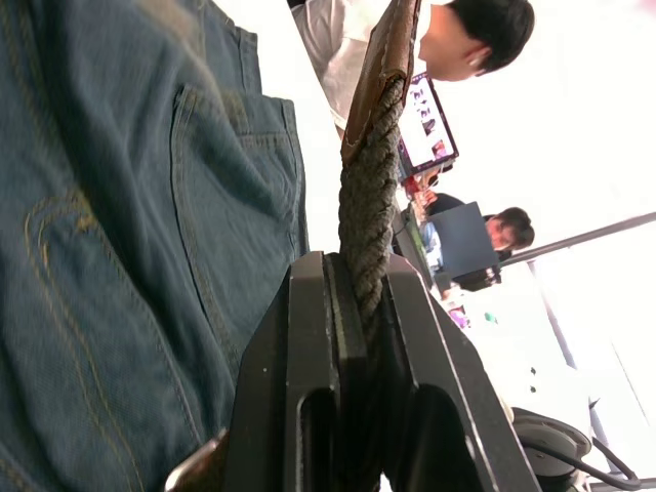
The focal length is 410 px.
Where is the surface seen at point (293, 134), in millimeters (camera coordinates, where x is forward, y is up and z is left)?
(423, 114, 33)

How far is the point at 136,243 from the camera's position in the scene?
0.667 ft

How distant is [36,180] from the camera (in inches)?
7.01

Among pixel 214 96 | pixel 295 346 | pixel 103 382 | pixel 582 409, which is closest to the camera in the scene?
pixel 295 346

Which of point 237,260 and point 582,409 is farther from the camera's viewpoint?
point 237,260

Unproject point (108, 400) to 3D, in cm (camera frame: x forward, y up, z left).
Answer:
(17.0, -6.7, 9.3)

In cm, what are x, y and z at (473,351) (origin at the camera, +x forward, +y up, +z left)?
(6.3, -1.7, -2.3)

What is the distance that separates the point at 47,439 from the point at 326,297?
13.9 centimetres

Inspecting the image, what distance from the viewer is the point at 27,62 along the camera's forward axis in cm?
18.5

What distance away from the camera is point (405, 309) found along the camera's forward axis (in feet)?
0.215

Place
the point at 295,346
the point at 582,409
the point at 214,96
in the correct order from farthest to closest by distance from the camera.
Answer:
the point at 214,96 → the point at 582,409 → the point at 295,346

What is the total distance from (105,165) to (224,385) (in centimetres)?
13.2

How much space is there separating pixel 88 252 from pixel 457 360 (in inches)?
7.15

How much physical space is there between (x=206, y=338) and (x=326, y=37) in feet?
2.915

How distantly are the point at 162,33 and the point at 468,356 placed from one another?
26.7 cm

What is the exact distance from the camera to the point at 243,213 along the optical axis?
33.3 cm

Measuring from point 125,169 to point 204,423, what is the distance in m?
0.137

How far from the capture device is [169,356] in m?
0.201

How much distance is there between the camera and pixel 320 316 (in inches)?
2.53

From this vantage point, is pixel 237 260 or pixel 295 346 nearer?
pixel 295 346

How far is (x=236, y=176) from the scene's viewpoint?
0.312 m

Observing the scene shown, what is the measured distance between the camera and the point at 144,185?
0.227 meters

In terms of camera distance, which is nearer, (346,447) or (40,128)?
(346,447)
